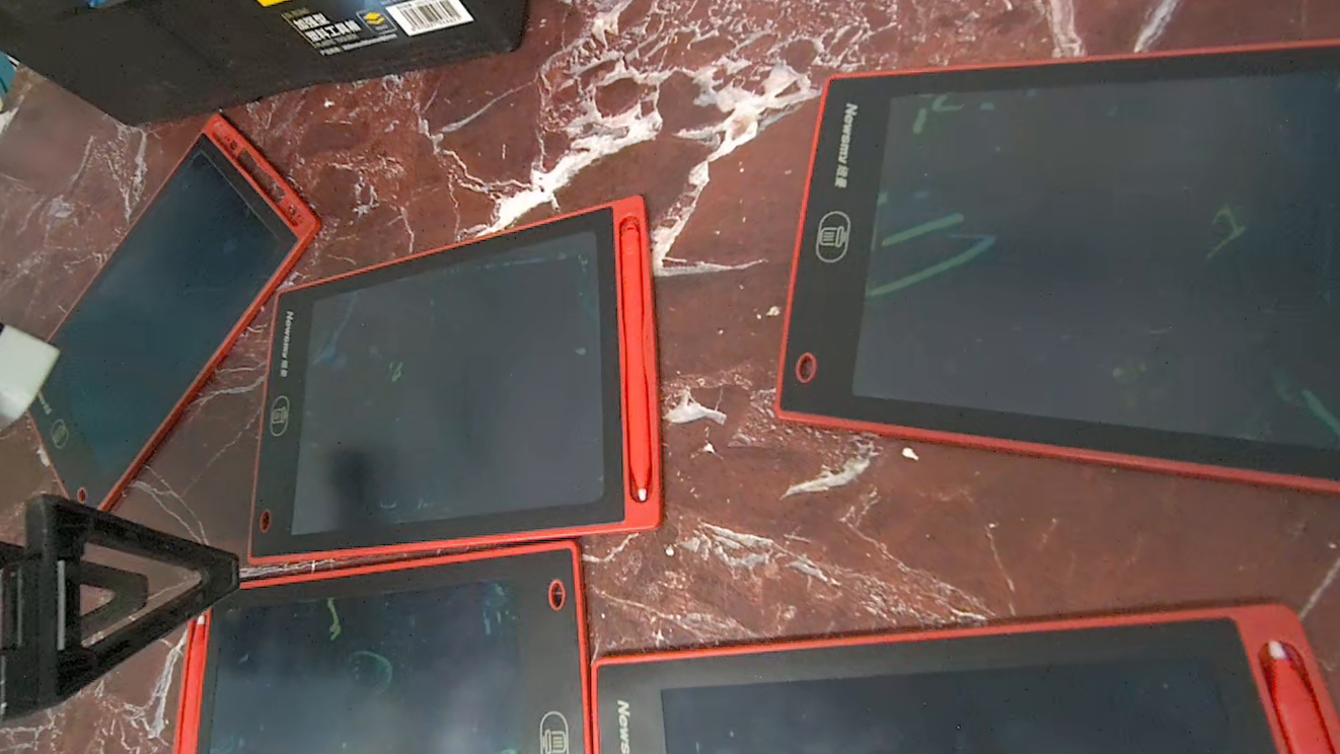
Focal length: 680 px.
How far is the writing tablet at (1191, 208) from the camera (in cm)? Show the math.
Real size ≈ 14.3 cm
Edges: (1191, 53), (1191, 473)
Apparent size = 473 - 53 = 420 px
Depth = focal length · real size / apparent size = 680 · 14.3 / 420 = 23.2 cm
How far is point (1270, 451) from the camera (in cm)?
21.0
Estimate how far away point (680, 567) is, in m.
0.272
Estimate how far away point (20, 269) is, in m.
0.510
